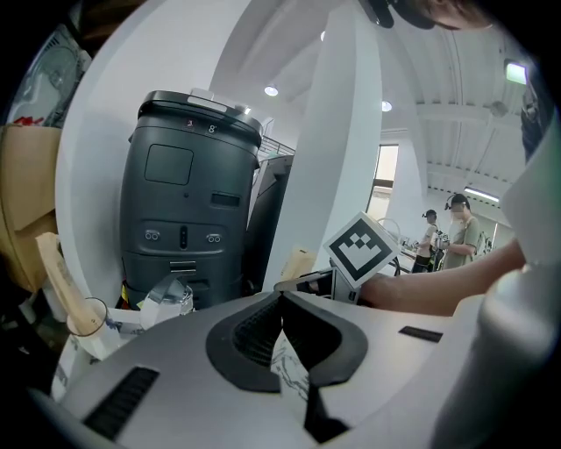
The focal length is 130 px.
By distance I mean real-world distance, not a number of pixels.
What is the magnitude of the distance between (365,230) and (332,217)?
21.0cm

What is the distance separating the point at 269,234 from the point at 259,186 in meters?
0.39

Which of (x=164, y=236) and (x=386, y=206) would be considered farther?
(x=386, y=206)

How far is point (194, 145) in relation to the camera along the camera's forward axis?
0.36 meters

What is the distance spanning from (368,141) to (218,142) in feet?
1.67

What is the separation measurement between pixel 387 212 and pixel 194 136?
571.8 centimetres

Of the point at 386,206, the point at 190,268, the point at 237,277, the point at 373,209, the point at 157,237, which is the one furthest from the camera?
the point at 373,209

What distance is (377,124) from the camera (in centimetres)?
33.9

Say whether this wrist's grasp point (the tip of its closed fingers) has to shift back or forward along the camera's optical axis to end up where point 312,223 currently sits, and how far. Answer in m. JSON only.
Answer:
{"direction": "forward", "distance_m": 0.274}

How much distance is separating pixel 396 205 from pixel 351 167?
17.587ft

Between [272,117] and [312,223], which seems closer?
[312,223]

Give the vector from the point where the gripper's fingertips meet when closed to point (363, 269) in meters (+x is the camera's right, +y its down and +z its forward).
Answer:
(0.081, -0.006, 0.014)

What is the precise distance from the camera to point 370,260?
12.2cm

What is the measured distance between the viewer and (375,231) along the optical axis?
0.13 metres

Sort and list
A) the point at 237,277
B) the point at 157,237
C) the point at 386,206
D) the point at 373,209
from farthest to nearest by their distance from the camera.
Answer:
the point at 373,209, the point at 386,206, the point at 237,277, the point at 157,237

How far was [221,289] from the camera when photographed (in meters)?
0.58

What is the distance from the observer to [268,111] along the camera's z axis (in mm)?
4430

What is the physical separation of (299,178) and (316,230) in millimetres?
204

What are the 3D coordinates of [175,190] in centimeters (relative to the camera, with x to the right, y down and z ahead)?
(-35.4, -11.7, 37.2)

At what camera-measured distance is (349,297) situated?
5.08 inches

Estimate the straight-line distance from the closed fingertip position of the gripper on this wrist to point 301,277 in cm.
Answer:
8.5

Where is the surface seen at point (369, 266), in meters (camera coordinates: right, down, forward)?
(0.094, 0.044, 0.121)

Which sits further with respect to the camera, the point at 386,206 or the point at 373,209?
the point at 373,209

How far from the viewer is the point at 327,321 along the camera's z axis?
60 mm

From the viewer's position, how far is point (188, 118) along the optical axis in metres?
0.32

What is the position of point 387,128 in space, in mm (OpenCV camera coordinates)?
(4147, -3765, 3610)

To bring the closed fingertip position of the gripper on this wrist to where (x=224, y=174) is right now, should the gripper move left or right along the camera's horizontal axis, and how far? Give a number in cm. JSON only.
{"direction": "left", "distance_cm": 21.7}
